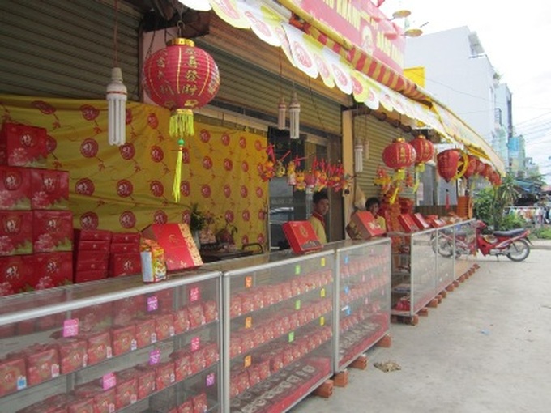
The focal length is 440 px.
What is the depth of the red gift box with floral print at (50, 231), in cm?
289.3
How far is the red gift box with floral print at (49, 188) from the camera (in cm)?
288.1
